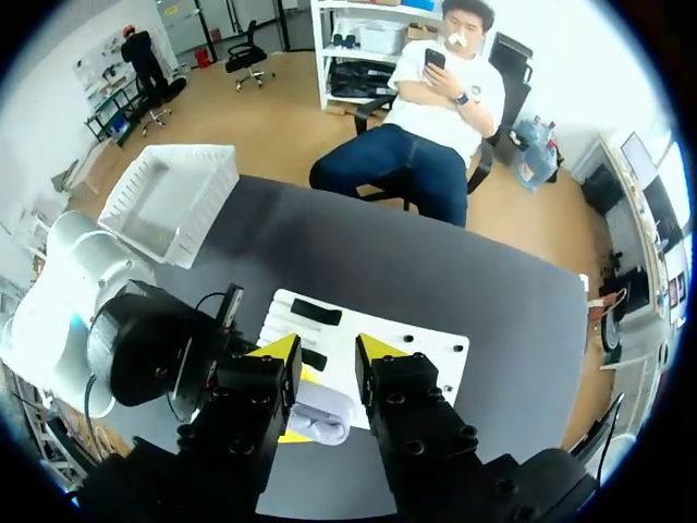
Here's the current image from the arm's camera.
the spot at [185, 296] camera depth	333 millimeters
depth reading for the box at pixel [174, 202]	420 millimeters
farther from camera (the case at pixel [321, 420] vs the spot at [174, 166])	the spot at [174, 166]
true distance the case at pixel [321, 420] to the box at pixel [174, 202]	517 millimeters
